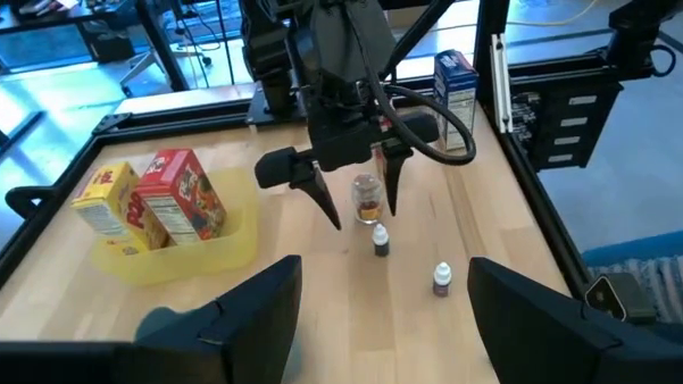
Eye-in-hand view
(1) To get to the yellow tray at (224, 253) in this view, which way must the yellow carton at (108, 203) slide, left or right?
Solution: right
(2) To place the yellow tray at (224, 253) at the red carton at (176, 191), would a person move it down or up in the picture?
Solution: up
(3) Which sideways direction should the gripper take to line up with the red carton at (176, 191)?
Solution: left
